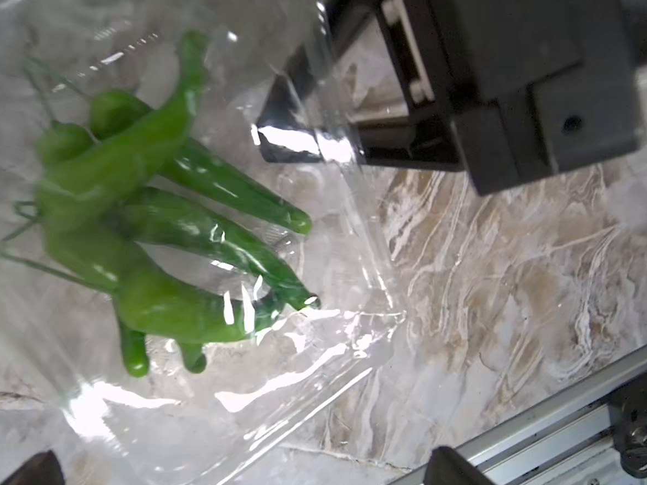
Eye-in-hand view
Does pixel (x=117, y=360) lie farther from the camera than pixel (x=634, y=273)?
Answer:
No
Does pixel (x=1, y=269) lie farther from the camera than pixel (x=357, y=231)?
Answer:
No
Does pixel (x=380, y=451) lie farther from the camera than pixel (x=58, y=420)?
Answer:
Yes
